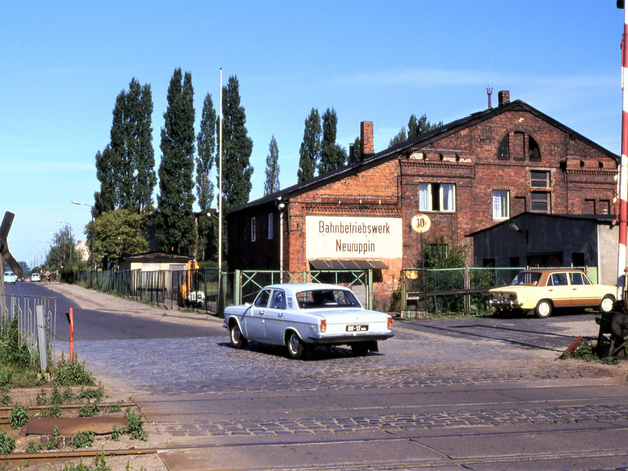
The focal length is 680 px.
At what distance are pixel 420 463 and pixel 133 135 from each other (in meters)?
59.8

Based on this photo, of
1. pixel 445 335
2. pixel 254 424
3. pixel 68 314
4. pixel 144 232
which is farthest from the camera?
pixel 144 232

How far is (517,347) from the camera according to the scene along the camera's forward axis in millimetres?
16532

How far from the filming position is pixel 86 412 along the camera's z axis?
847cm

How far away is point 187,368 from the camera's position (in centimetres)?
1319

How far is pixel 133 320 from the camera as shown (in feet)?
87.3

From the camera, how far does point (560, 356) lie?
14.4 metres

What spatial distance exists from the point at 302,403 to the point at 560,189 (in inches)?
1149

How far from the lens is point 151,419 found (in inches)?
331

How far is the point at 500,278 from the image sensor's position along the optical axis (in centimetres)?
2917

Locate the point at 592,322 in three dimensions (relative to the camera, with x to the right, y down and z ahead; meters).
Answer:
(9.06, 2.84, 22.14)

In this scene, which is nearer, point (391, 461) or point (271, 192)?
point (391, 461)

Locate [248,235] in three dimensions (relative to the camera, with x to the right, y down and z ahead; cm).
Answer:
(-362, 1, 3749)

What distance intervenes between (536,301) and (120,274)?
30477 millimetres

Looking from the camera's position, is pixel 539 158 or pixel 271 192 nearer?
pixel 539 158

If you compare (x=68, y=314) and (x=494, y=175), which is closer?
(x=68, y=314)

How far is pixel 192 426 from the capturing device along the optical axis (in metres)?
8.04

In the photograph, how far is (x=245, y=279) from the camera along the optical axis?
28678 mm

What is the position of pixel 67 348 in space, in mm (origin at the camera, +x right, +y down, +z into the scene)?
(-6119, 2797, 16840)

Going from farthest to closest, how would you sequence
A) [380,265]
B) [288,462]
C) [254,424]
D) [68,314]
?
[380,265] → [68,314] → [254,424] → [288,462]

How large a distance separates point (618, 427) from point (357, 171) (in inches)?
974

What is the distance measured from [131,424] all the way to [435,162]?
2784cm

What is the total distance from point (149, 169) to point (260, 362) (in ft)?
166
